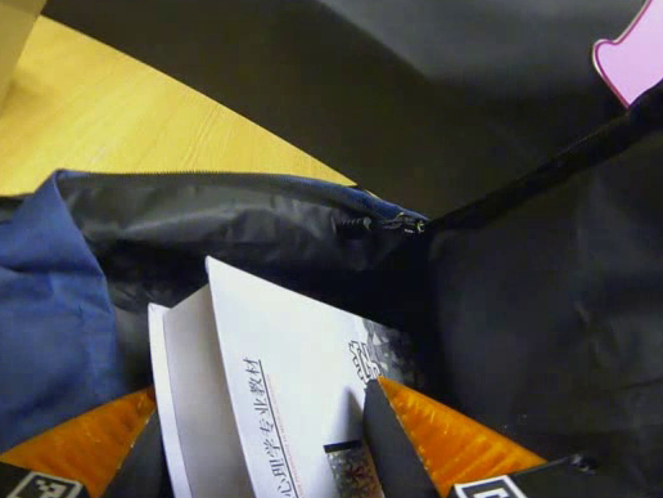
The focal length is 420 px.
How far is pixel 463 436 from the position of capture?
106 mm

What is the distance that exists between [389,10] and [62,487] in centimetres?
47.7

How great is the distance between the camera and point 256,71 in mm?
413

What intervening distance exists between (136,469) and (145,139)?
0.313 metres

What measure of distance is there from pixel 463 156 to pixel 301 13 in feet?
0.926

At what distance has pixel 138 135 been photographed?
313 millimetres

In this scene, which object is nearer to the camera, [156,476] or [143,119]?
[156,476]

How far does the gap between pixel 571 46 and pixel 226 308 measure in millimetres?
516

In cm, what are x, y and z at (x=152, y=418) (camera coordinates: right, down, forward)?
(-5.4, 6.2, 10.9)

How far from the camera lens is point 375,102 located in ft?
1.459

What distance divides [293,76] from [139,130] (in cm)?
19.3

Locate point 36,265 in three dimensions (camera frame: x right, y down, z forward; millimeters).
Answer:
(-117, 10, 132)

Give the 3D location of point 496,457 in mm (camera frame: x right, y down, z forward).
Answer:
(47, 65, 93)

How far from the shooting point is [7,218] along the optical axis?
0.137 m

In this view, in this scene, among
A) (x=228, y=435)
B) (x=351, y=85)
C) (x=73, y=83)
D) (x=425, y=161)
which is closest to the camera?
(x=228, y=435)

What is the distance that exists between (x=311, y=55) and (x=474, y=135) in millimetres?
229

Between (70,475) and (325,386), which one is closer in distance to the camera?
(70,475)

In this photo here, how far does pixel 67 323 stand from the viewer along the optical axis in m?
0.135

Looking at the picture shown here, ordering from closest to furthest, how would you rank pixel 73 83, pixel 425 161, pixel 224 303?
pixel 224 303
pixel 73 83
pixel 425 161

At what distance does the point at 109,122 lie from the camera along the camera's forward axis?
296 mm

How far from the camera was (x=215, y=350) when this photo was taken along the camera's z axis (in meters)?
0.112

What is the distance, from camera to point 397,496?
0.090 metres

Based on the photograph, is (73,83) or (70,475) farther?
(73,83)
